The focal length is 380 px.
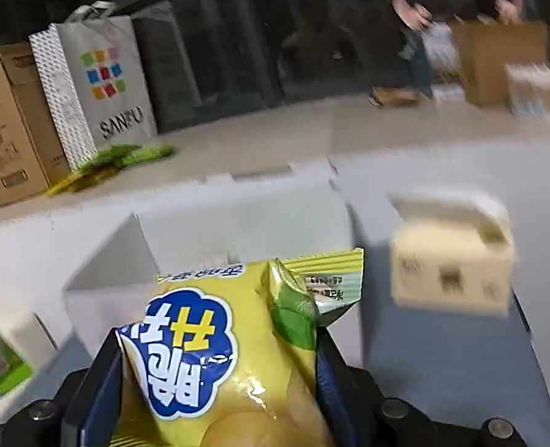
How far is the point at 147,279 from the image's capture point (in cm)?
51.0

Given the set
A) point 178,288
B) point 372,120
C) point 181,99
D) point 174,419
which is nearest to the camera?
point 174,419

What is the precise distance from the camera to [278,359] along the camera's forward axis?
3.48 inches

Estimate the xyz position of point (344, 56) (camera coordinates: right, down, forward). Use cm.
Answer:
(19.9, -44.8, 93.7)

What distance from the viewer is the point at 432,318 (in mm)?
366

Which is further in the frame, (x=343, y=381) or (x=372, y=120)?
(x=372, y=120)

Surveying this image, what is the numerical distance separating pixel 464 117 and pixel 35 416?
0.656m

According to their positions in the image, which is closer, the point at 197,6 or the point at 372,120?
the point at 372,120

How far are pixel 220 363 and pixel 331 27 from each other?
1006mm

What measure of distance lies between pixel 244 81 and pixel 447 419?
3.210 feet

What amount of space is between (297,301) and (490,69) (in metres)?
0.667

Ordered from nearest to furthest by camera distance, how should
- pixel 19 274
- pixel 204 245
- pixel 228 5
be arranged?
pixel 204 245 → pixel 19 274 → pixel 228 5

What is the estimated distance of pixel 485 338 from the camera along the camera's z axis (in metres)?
0.320

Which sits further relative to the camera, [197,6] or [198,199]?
[197,6]

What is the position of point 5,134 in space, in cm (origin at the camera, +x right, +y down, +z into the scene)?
(-65.1, -23.2, 73.5)

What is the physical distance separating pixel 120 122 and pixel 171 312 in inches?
38.25

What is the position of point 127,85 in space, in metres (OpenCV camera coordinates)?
(-0.411, -0.403, 0.970)

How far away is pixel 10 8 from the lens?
898 mm

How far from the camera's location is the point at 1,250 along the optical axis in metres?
0.725

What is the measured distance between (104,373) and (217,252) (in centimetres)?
43.4

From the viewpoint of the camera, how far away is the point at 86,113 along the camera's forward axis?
0.817m

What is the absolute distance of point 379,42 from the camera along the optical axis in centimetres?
89.7

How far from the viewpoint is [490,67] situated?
1.820 ft
